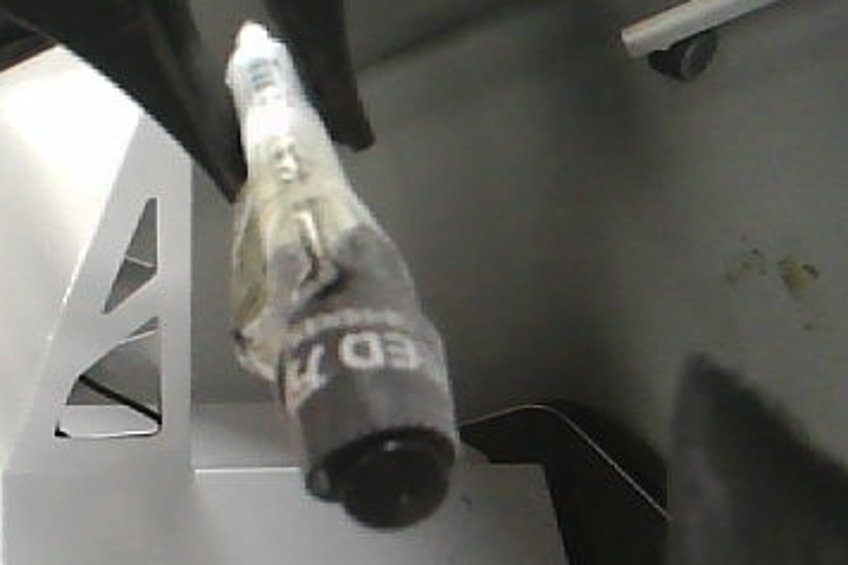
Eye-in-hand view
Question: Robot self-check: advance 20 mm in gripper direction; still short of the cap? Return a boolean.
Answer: false

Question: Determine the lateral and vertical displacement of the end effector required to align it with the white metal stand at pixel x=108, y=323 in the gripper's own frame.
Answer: left by 96 mm, down by 174 mm

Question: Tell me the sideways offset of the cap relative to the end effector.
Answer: right by 5 mm

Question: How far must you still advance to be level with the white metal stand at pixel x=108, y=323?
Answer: 368 mm

